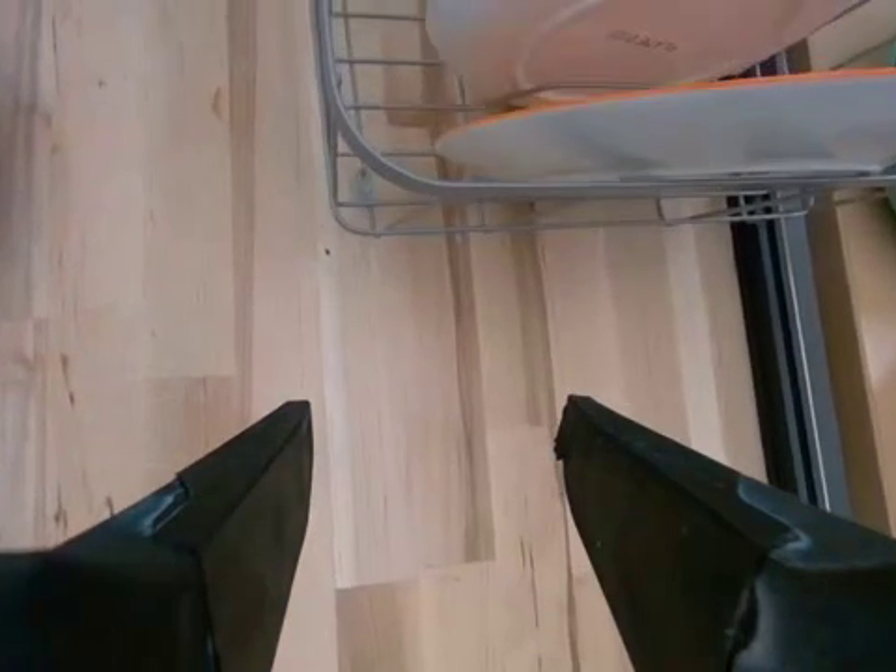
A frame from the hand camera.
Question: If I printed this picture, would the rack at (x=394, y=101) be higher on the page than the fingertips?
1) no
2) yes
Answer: 2

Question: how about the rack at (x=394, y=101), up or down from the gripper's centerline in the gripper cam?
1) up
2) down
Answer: 1

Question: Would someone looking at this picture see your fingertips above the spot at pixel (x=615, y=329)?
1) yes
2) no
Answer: 2

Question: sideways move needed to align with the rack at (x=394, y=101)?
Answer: Left: 0.3 centimeters.

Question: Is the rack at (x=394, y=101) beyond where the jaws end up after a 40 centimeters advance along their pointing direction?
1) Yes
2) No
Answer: 2

